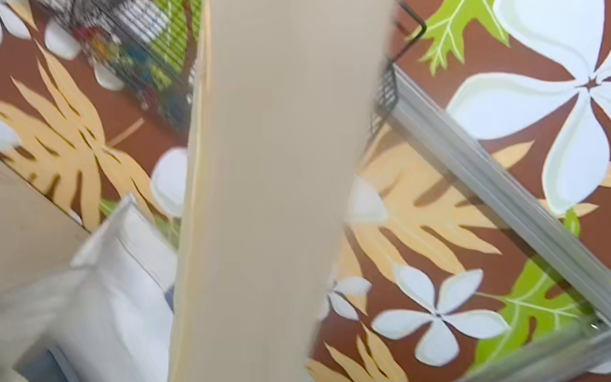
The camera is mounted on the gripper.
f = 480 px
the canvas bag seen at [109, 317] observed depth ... 35.8cm
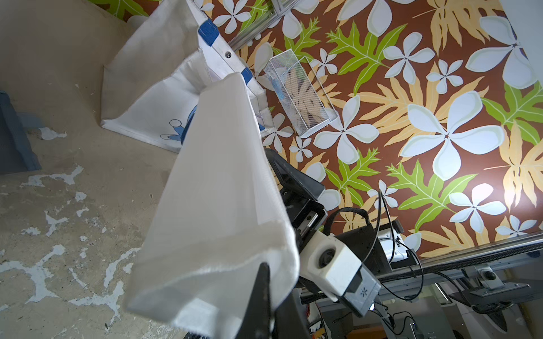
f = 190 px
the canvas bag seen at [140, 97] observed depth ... 33.0cm
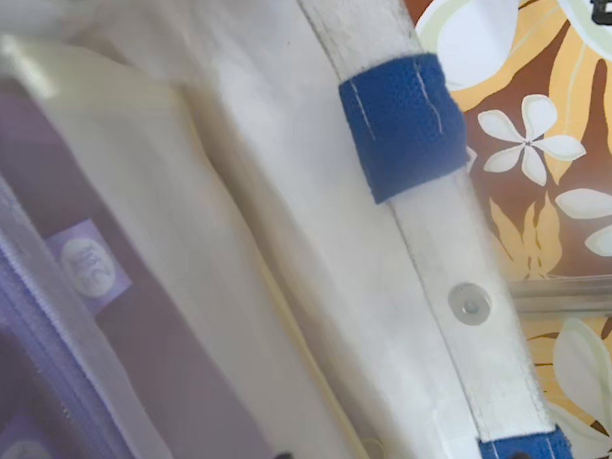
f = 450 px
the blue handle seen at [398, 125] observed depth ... 13.8cm
